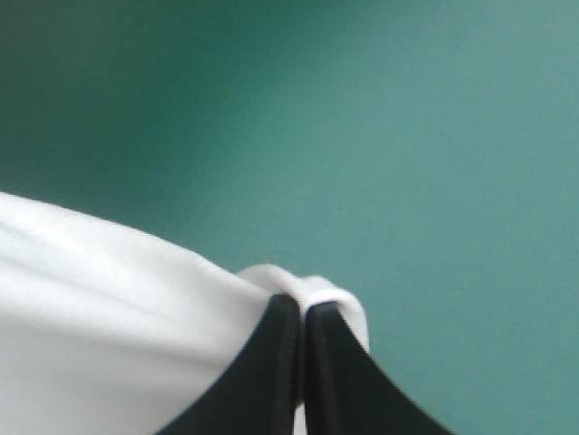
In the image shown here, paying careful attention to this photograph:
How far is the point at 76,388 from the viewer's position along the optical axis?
0.218 m

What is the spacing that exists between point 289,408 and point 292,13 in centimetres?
25.8

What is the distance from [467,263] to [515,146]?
7.4 centimetres

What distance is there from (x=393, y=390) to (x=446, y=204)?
0.200 metres

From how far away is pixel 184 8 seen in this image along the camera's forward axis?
28.3 centimetres

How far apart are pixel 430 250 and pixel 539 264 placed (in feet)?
0.188

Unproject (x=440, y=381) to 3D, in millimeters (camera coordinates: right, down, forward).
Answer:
(71, 77, 243)

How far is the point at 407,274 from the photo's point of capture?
255 millimetres

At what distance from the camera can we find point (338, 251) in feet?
0.836

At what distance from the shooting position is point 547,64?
0.968ft

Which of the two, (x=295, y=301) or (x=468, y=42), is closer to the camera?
(x=295, y=301)

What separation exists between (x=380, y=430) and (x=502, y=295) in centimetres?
21.1

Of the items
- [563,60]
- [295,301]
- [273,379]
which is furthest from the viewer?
[563,60]

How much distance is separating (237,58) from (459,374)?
19.9 cm

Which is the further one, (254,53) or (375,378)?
(254,53)

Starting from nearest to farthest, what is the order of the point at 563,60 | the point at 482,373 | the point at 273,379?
the point at 273,379 < the point at 482,373 < the point at 563,60

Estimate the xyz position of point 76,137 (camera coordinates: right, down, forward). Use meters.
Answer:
(-0.108, -0.040, 0.258)

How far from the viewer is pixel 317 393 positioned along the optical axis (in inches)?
3.38

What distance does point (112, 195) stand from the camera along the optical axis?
251 millimetres

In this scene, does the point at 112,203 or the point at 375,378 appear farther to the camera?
the point at 112,203

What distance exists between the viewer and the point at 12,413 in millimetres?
217

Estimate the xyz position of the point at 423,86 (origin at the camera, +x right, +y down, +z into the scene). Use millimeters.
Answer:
(76, -74, 284)

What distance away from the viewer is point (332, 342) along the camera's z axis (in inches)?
3.75
